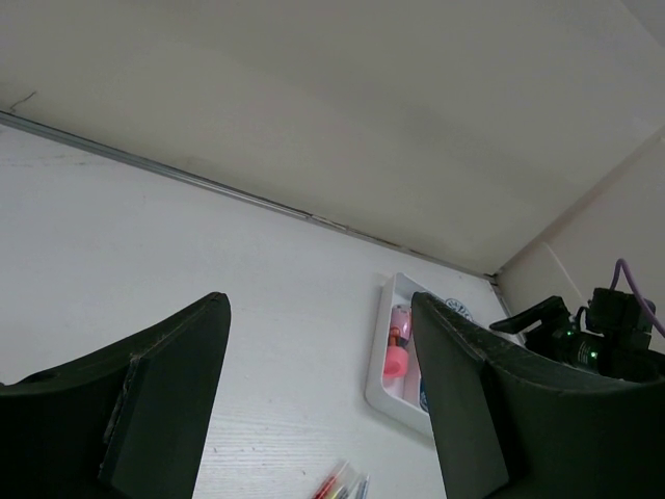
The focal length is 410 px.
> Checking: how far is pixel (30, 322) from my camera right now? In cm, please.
40.9
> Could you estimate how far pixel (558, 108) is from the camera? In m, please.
0.724
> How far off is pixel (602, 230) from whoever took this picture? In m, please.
0.875
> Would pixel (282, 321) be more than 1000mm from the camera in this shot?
No.
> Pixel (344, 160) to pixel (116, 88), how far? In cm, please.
36.9
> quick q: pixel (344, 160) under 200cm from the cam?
Yes.
